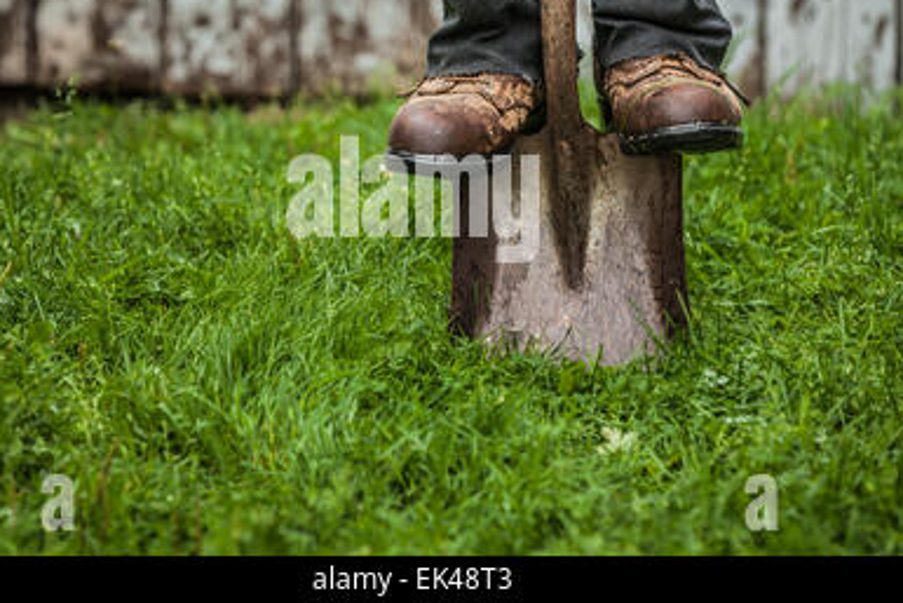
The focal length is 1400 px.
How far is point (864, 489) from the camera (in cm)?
119.0
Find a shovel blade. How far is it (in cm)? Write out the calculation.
Location: (599, 249)
Edge pixels: (453, 327), (681, 193)
Size in the image = √((681 - 453)² + (327 - 193)²) = 264 px
Real size ≈ 27.6 cm
Distance from the camera = focal length × real size / size in the image = 1400 × 27.6 / 264 = 146.4 cm
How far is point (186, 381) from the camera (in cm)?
132.5
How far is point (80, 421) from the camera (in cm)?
127.5
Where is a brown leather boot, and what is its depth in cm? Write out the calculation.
Location: (463, 118)
Edge pixels: (390, 141), (538, 95)
Size in the image = √((538 - 390)² + (141 - 95)²) = 155 px
Real size ≈ 15.5 cm
Distance from the camera = focal length × real size / size in the image = 1400 × 15.5 / 155 = 140.0 cm
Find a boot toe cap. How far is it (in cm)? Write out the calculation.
Location: (437, 132)
Edge pixels: (392, 127), (489, 137)
Size in the image = √((489 - 392)² + (137 - 127)²) = 98 px
Real size ≈ 9.5 cm
Distance from the camera = focal length × real size / size in the image = 1400 × 9.5 / 98 = 135.7 cm
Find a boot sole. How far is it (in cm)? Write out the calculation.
Location: (458, 163)
Edge pixels: (392, 172), (542, 127)
Size in the image = √((542 - 392)² + (172 - 127)²) = 157 px
Real size ≈ 15.6 cm
Distance from the camera = focal length × real size / size in the image = 1400 × 15.6 / 157 = 139.1 cm
